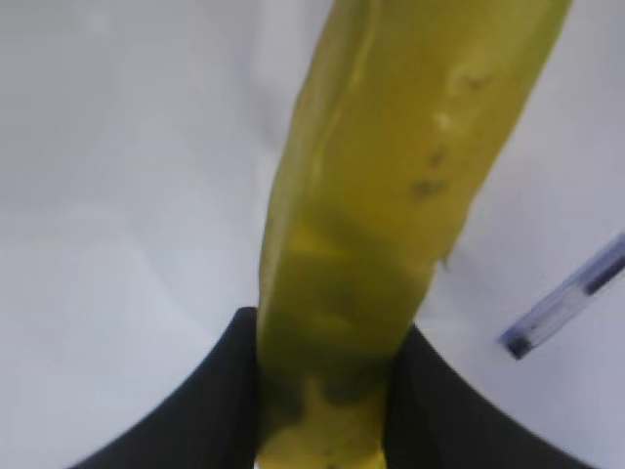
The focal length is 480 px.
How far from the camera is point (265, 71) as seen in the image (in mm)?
160

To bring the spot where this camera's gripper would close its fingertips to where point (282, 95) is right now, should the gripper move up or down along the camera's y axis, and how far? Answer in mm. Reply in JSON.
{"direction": "up", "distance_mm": 74}

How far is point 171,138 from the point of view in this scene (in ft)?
0.551

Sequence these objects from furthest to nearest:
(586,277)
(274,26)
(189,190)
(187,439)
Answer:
(586,277), (189,190), (274,26), (187,439)

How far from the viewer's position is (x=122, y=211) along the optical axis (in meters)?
0.178

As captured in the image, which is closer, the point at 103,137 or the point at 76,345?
the point at 103,137

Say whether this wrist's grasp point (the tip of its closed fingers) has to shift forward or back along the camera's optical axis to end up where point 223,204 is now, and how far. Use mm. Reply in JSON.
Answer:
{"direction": "forward", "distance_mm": 58}

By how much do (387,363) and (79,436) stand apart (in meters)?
0.185

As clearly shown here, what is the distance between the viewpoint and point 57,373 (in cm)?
20.5

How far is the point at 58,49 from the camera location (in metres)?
0.155

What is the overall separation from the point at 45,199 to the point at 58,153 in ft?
0.062

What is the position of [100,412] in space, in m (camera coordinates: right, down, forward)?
(-0.094, 0.086, 0.214)

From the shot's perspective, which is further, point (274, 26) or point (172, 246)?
point (172, 246)

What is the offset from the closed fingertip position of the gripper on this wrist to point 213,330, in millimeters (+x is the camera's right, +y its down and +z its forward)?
(-44, 15, 79)

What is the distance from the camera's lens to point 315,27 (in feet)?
0.510

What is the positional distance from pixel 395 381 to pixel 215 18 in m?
0.122

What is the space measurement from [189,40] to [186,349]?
122 millimetres

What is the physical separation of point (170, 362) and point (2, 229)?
0.083 meters

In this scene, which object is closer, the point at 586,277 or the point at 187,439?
the point at 187,439

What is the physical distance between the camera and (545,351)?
0.210 metres

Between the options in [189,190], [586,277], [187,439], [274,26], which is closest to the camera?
[187,439]

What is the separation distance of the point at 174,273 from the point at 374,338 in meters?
0.125

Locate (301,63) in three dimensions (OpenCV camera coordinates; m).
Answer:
(-0.004, -0.051, 0.159)

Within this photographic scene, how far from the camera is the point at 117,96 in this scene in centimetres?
16.2

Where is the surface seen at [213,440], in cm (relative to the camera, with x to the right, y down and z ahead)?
(-1.4, 3.1, 6.7)

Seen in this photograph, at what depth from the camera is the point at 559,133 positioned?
17.3cm

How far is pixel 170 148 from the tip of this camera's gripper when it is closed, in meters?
0.091
